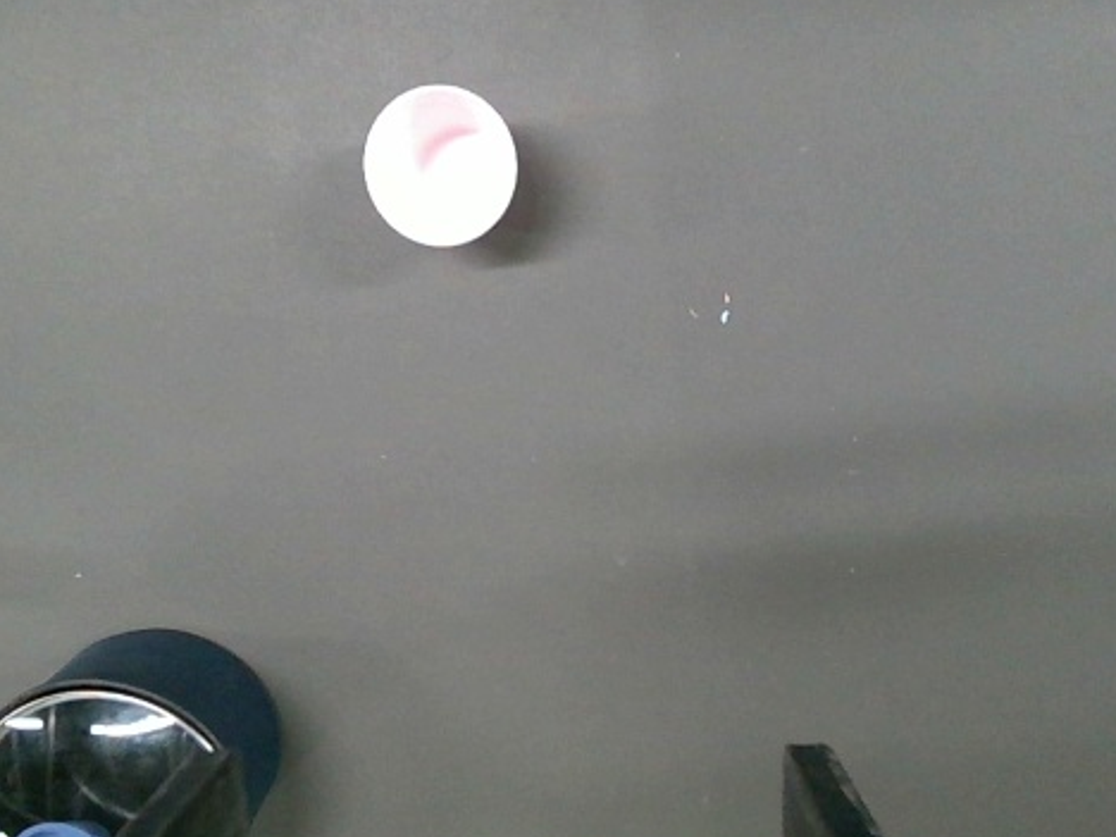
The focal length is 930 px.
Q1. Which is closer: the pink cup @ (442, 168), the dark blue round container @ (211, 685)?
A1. The pink cup is closer.

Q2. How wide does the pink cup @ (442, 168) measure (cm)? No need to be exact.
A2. Approximately 8 centimeters.

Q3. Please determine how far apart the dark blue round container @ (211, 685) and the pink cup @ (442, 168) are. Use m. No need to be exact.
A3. Looks like 0.35 meters.

